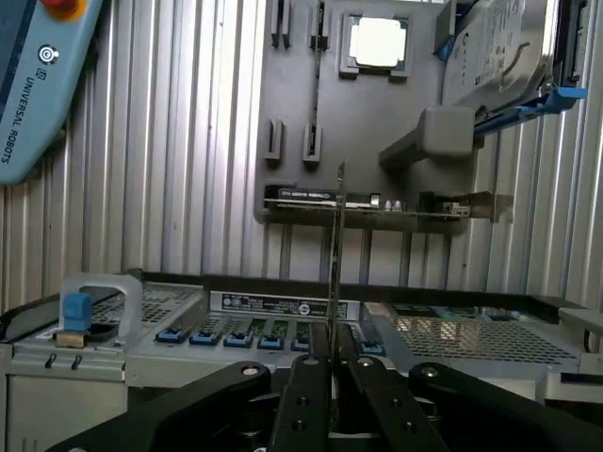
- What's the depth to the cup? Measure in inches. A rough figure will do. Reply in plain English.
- I can't spot any cup.
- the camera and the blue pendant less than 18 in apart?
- yep
